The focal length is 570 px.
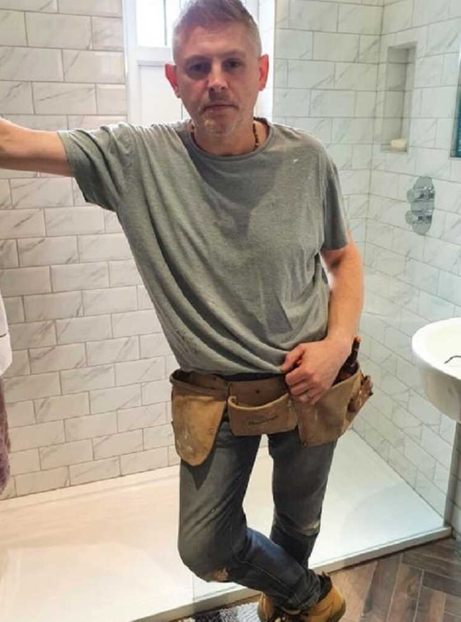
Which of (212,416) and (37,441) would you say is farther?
(37,441)

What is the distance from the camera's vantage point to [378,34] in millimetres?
2143

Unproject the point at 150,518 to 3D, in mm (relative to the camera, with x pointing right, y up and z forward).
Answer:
(-292, -758, 2100)

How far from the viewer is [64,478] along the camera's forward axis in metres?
2.26

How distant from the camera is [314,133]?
85.8 inches

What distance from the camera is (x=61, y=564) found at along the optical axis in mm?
1885

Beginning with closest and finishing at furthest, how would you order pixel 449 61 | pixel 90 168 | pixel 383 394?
pixel 90 168
pixel 449 61
pixel 383 394

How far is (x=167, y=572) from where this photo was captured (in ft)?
5.99

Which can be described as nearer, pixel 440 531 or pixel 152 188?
pixel 152 188

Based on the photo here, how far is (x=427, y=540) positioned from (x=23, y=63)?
2075 millimetres

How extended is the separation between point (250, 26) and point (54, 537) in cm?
175

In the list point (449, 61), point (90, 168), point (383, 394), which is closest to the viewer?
point (90, 168)

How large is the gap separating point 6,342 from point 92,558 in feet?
2.76

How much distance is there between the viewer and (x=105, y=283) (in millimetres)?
2103

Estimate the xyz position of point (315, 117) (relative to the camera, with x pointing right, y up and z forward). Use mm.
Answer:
(325, 736, 2165)

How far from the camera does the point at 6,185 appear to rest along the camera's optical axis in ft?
6.25

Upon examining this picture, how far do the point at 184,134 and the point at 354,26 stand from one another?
4.31 feet

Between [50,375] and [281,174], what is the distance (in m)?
1.34

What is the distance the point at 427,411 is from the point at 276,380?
1.13 m

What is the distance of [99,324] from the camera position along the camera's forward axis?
7.02 ft

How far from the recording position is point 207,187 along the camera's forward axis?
112cm

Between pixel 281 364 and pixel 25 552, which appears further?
pixel 25 552

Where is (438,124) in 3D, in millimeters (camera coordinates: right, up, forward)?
(718, 645, 1954)
